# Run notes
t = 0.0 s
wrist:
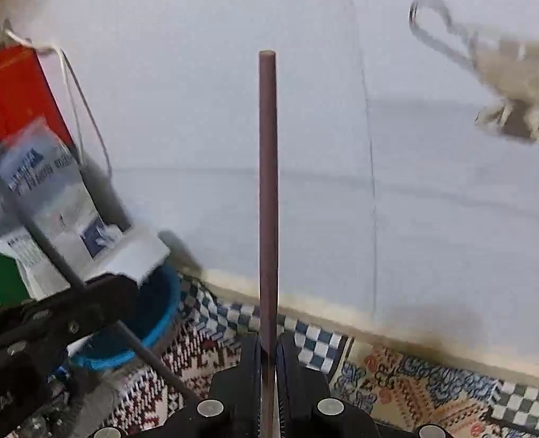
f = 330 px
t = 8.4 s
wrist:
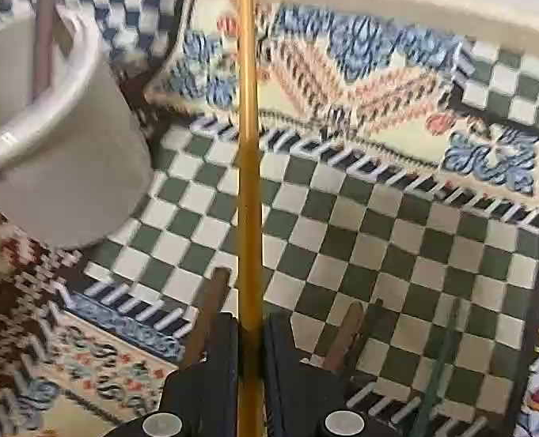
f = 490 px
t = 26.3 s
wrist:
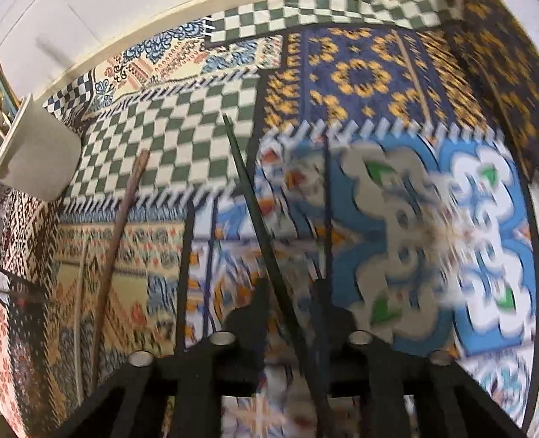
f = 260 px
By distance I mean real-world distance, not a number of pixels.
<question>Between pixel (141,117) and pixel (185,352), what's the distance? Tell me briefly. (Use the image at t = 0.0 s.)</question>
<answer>I get 11.3 inches.</answer>
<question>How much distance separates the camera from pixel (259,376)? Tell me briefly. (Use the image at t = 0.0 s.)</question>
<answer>Around 3.6 inches.</answer>
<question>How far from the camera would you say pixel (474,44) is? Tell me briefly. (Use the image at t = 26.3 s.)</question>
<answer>Approximately 4.8 inches.</answer>
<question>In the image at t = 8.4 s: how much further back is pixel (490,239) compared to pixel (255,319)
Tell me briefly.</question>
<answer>4.2 inches farther.</answer>
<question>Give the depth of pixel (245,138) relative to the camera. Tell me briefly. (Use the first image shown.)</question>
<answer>Its depth is about 10.5 inches.</answer>
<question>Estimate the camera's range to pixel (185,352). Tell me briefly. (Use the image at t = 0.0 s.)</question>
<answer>It's about 15.0 inches away.</answer>
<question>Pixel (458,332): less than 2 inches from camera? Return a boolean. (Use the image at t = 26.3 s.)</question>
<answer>False</answer>
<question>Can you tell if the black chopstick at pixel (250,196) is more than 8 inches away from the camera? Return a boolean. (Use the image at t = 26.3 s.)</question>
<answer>False</answer>
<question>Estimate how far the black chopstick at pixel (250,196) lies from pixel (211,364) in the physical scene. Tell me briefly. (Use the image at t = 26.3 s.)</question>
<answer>My estimate is 4.1 inches.</answer>
